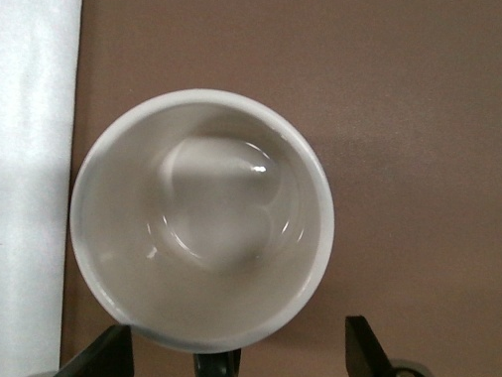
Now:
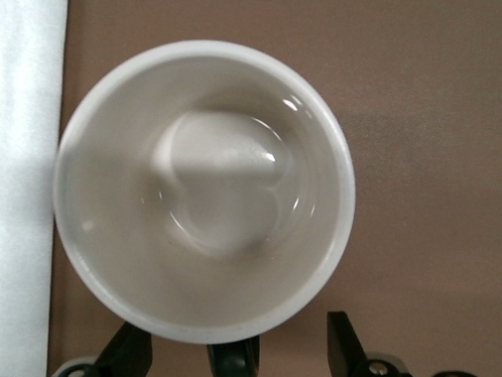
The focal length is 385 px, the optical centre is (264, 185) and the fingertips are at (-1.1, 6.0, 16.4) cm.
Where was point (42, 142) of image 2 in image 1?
[56, 161]
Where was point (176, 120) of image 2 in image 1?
[177, 144]
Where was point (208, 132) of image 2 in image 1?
[207, 155]
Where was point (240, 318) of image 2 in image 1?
[232, 330]
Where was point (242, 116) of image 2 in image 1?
[238, 140]
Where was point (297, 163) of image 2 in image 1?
[288, 185]
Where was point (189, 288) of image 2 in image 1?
[188, 298]
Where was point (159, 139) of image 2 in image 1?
[163, 160]
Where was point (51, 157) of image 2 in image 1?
[65, 175]
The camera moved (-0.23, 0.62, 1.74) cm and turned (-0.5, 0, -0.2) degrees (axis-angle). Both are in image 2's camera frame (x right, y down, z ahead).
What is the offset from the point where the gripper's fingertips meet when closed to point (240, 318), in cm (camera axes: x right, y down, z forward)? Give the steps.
Same point in image 1: (232, 330)
Lens distortion: small
With the camera's turn undone = (232, 330) rotated by (0.5, 0, 0.2) degrees = (232, 326)
Disparity in x = 232 − 240 = -8 px, too small to triangulate
Depth by eye ≈ 12.7 cm
Right of the camera = (x − centre x) × depth / focal length = (240 − 264) × 12.7 / 385 = -0.8 cm
Down from the camera = (y − centre y) × depth / focal length = (318 − 185) × 12.7 / 385 = 4.4 cm
Offset = (right, down, depth) − fingertips = (-0.8, 4.4, 12.7) − (-1.1, 6.0, 16.4) = (0.3, -1.6, -3.7) cm
Between the fingers? no
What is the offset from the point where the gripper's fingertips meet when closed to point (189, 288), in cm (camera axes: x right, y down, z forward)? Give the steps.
Same point in image 1: (188, 298)
Lens distortion: small
With the camera's turn undone = (188, 298) rotated by (0.5, 0, 0.2) degrees = (188, 294)
Disparity in y = 294 − 288 = 6 px, too small to triangulate
Depth by eye ≈ 15.9 cm
Right of the camera = (x − centre x) × depth / focal length = (189 − 264) × 15.9 / 385 = -3.1 cm
Down from the camera = (y − centre y) × depth / focal length = (288 − 185) × 15.9 / 385 = 4.3 cm
Offset = (right, down, depth) − fingertips = (-3.1, 4.3, 15.9) − (-1.1, 6.0, 16.4) = (-2.0, -1.7, -0.5) cm
Between the fingers? maybe
